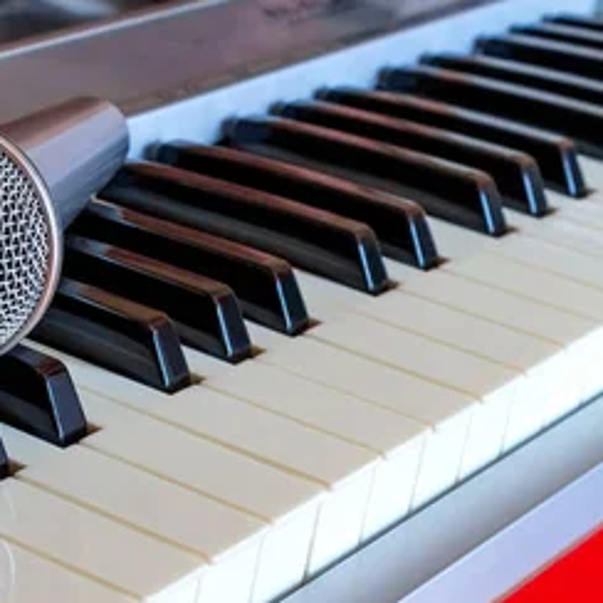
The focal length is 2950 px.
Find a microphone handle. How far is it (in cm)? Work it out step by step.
Location: (72, 149)
Edge pixels: (58, 223), (87, 97)
Size in pixels = √((87 - 58)² + (223 - 97)²) = 129 px
Physical size ≈ 3.1 cm
Distance = focal length × physical size / size in pixels = 2950 × 3.1 / 129 = 70.9 cm
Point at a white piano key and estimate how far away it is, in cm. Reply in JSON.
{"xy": [6, 517], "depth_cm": 58.8}
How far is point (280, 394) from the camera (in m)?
0.655
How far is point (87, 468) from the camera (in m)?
0.613
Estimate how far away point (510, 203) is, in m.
0.797
